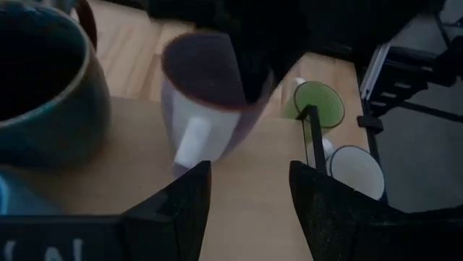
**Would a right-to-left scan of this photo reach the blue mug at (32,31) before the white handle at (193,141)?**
no

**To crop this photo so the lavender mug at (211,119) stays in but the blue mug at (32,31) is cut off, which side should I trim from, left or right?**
left

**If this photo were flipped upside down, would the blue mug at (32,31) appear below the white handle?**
yes

